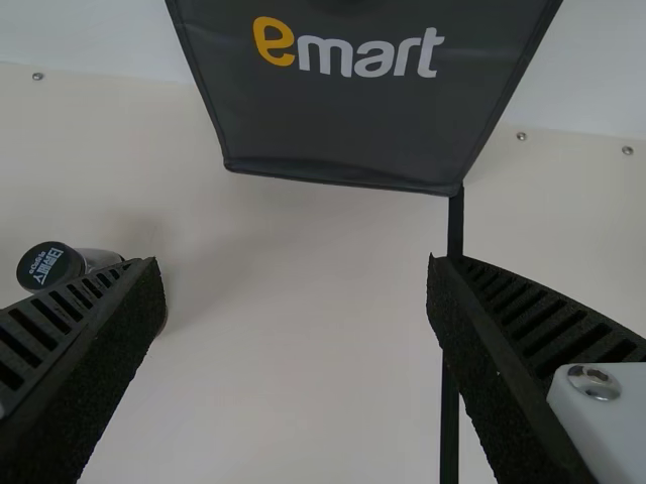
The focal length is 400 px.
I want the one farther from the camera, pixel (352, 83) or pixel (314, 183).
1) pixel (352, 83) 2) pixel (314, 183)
2
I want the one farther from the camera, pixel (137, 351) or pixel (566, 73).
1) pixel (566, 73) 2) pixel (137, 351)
1
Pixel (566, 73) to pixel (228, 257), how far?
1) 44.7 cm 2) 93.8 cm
1
